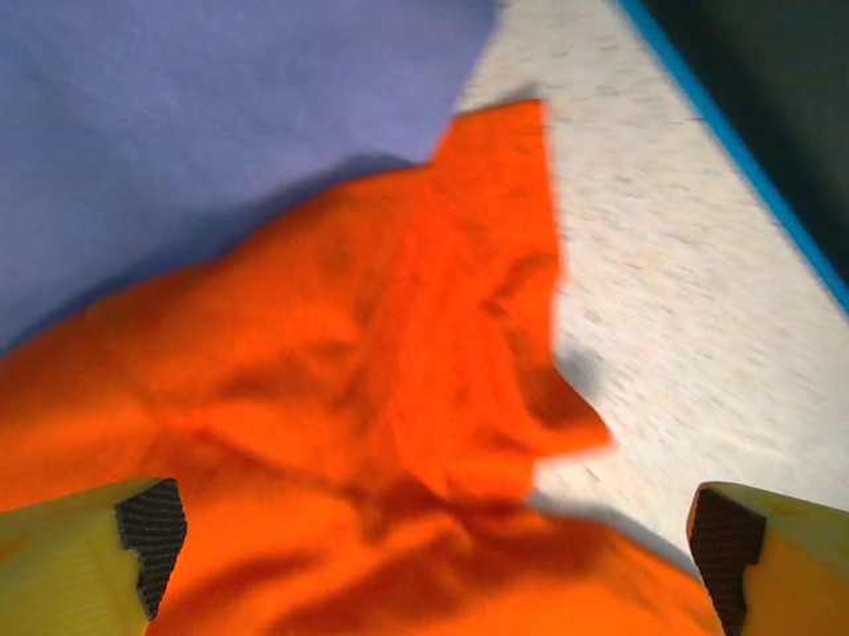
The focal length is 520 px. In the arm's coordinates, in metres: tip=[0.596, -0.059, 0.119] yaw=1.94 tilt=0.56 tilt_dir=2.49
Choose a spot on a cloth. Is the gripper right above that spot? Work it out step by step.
Cloth: pixel (337, 414)
Spot straight below the gripper: (317, 387)
Offset right in the image ≈ 0.006 m
Offset up in the image ≈ -0.011 m
Image right, in the arm's axes = (cos(yaw), sin(yaw)) = (cos(1.94), sin(1.94)) = (-0.361, 0.933)
Image up, in the arm's axes = (-sin(yaw), cos(yaw)) = (-0.933, -0.361)
Move = offset right × image right + offset up × image up = 0.006 × (-0.361, 0.933) + (-0.011) × (-0.933, -0.361) = (0.008, 0.010) m
New position = tip + move = (0.596, -0.059) + (0.008, 0.010) = (0.604, -0.049) m
Length of the move = √(0.008² + 0.010²) = 0.013 m
Lined up (within 0.02 m)? 0.013 < 0.02, so yes
